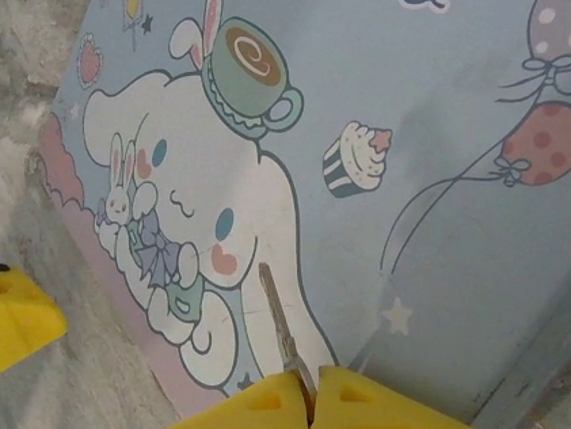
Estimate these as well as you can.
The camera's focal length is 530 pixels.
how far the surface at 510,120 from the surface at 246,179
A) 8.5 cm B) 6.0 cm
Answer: B
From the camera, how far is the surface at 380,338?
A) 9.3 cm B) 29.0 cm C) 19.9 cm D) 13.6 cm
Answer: A
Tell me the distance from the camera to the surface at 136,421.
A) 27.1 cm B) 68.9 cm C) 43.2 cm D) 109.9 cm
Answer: A
